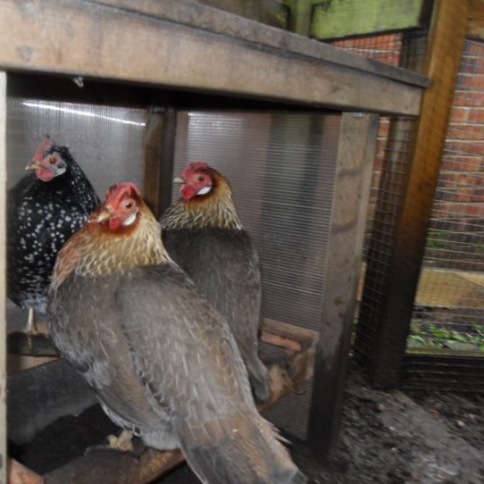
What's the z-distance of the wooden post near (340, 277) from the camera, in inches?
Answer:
49.7 inches
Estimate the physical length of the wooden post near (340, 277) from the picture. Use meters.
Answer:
0.570 meters
